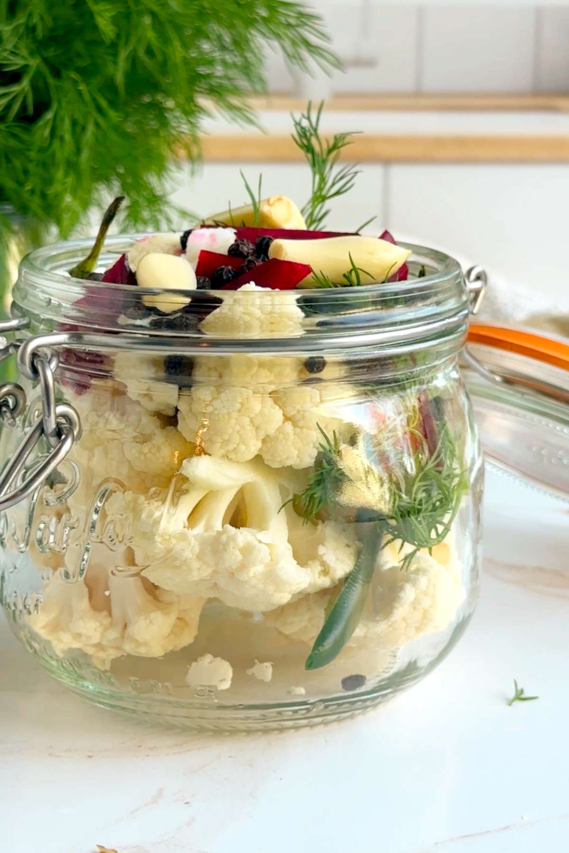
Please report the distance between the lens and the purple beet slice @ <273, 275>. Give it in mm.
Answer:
about 336 millimeters
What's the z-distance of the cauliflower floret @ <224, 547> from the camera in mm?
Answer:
about 317 millimeters
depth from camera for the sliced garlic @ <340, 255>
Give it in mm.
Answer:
about 344 millimeters
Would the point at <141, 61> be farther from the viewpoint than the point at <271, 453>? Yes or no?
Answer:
yes
